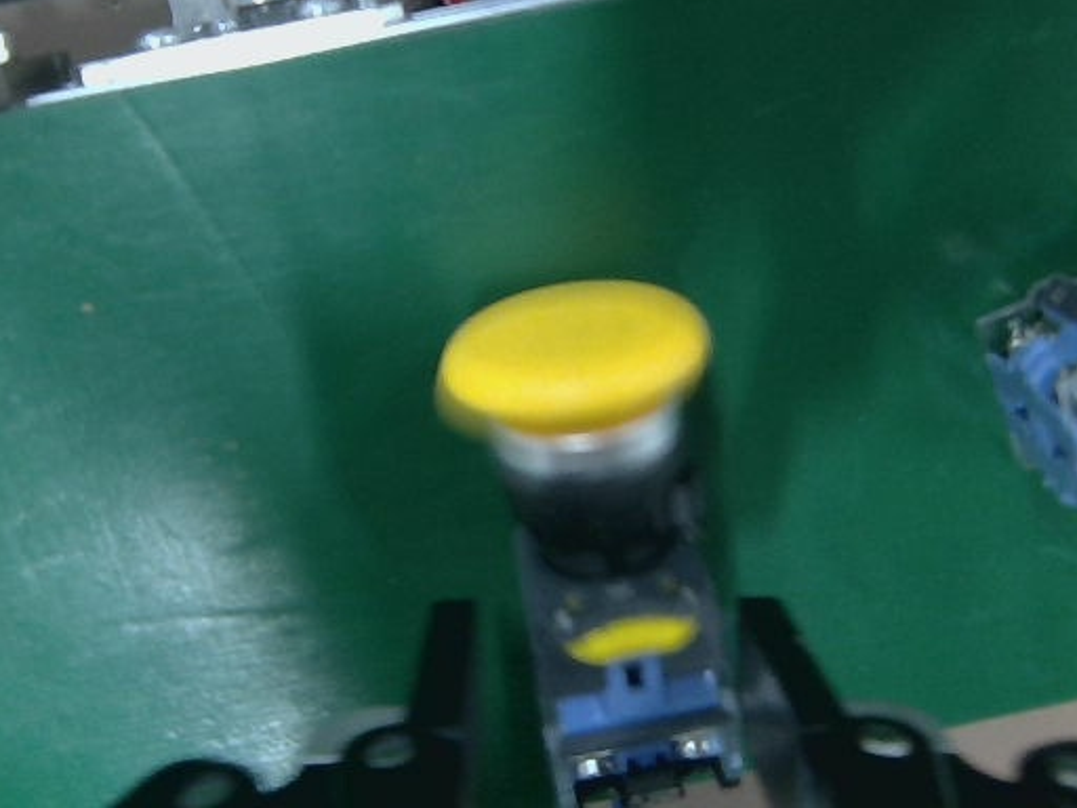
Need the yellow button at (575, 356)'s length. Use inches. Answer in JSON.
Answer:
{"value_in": 1.6}
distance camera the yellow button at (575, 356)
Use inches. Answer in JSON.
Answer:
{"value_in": 5.5}
